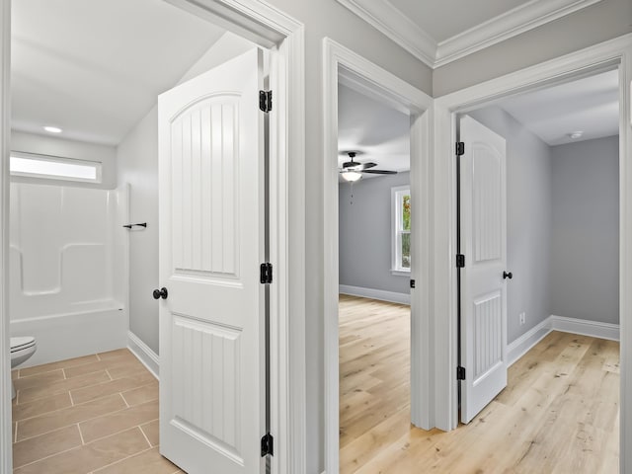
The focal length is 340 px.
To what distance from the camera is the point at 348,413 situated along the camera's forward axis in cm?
246

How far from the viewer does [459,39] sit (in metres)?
2.12

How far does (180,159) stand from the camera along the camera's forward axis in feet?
6.05

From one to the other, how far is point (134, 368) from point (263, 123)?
2.97m

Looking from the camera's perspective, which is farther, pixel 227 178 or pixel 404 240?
pixel 404 240

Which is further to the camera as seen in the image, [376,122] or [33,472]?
[376,122]

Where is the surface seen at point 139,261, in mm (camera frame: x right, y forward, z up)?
(-1808, 3516, -248)

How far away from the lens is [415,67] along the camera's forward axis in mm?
2158

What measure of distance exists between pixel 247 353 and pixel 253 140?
0.94 metres

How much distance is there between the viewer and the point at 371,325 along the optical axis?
16.1 feet

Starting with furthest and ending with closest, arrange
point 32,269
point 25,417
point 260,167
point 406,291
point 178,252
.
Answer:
point 406,291
point 32,269
point 25,417
point 178,252
point 260,167

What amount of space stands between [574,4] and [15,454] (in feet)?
12.8

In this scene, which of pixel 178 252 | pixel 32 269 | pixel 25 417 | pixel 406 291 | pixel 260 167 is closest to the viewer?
pixel 260 167

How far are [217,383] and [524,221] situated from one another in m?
3.58

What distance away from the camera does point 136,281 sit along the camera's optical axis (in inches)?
142

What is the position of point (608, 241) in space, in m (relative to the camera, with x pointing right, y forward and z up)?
(3.56, 4.16, -0.05)

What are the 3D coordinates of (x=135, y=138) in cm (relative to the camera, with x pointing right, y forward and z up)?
(-199, 378, 108)

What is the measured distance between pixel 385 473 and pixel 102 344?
134 inches

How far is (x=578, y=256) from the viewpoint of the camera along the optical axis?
438 cm

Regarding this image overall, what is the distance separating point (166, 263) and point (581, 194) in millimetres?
4899

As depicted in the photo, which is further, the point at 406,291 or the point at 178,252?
the point at 406,291

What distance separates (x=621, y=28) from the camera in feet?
5.24

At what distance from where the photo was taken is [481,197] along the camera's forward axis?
2.48m
